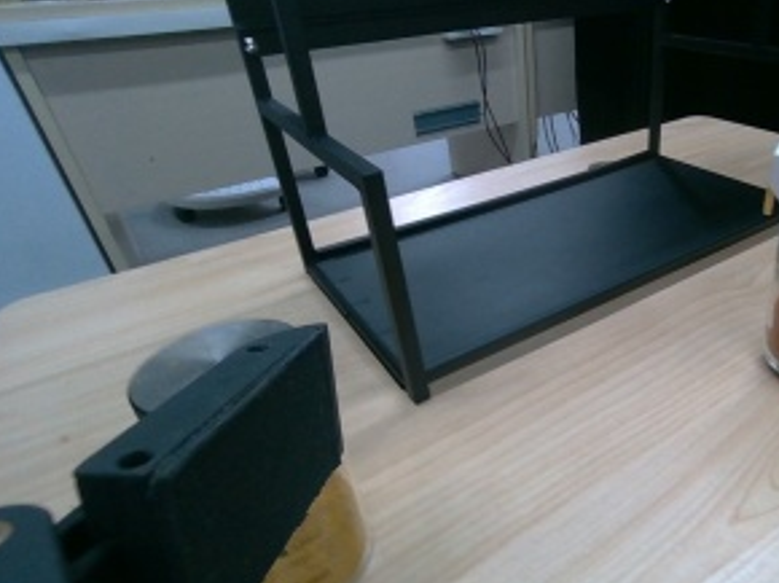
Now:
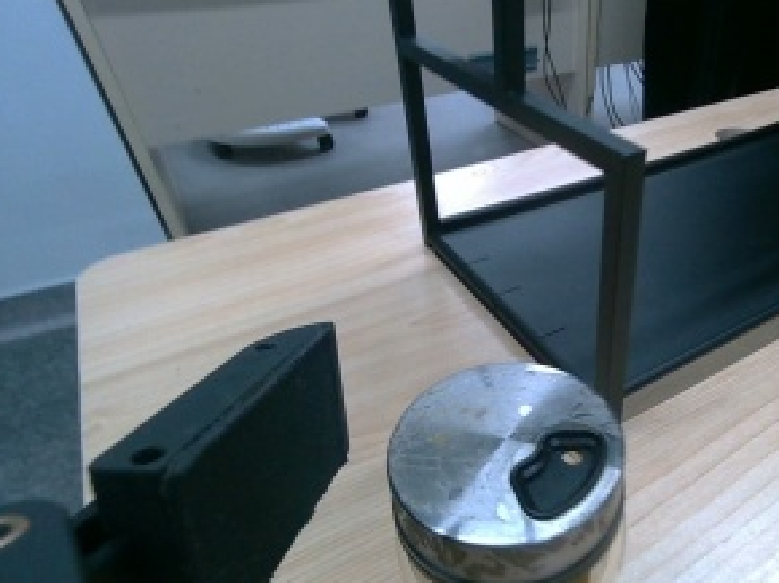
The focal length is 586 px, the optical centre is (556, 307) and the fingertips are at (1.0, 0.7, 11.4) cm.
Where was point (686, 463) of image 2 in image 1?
[476, 423]
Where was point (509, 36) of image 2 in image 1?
[306, 96]
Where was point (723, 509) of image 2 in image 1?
[496, 453]
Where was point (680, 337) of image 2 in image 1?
[492, 328]
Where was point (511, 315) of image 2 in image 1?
[360, 321]
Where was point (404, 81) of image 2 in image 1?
[269, 138]
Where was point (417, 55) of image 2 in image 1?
[272, 115]
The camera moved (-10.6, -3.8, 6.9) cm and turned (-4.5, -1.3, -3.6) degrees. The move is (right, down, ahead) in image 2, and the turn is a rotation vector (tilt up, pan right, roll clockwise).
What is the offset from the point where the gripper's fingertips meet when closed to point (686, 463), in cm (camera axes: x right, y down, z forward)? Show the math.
Match in image 1: (476, 423)
Lens distortion: small
With the camera's turn undone = (476, 423) rotated by (4.5, 1.3, 3.6) degrees = (485, 371)
Shift in x = 485 − 686 = -201 px
Pixels from centre = 485 − 556 = -71 px
Depth = (focal length × move right − pixels from centre × move ahead) ÷ shift = (586 × (-10.6) − (-71) × 6.9) ÷ (-201) = (-6211.6 − (-489.9)) ÷ (-201) = -5721.7 ÷ (-201) = 28.5 cm
Right of the camera = (x − centre x) × depth ÷ focal length = (686 − 556) × 28.5 ÷ 586 = 6.3 cm
Down from the camera = (y − centre y) × depth ÷ focal length = (463 − 307) × 28.5 ÷ 586 = 7.6 cm
From the fingertips = (right, down, depth) − fingertips = (6.3, 7.6, 28.5) − (1.0, 0.7, 11.4) = (5.3, 6.9, 17.1) cm
Between the fingers? no
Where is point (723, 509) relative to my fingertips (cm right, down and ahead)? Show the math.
Match in image 1: (496, 453)
Lens distortion: small
With the camera's turn undone = (496, 453) rotated by (4.5, 1.3, 3.6) degrees = (503, 401)
Shift in x = 503 − 723 = -220 px
Pixels from centre = 503 − 556 = -53 px
Depth = (focal length × move right − pixels from centre × move ahead) ÷ shift = (586 × (-10.6) − (-53) × 6.9) ÷ (-220) = (-6211.6 − (-365.7)) ÷ (-220) = -5845.9 ÷ (-220) = 26.6 cm
Right of the camera = (x − centre x) × depth ÷ focal length = (723 − 556) × 26.6 ÷ 586 = 7.6 cm
Down from the camera = (y − centre y) × depth ÷ focal length = (509 − 307) × 26.6 ÷ 586 = 9.2 cm
From the fingertips = (right, down, depth) − fingertips = (7.6, 9.2, 26.6) − (1.0, 0.7, 11.4) = (6.6, 8.5, 15.2) cm
Between the fingers? no
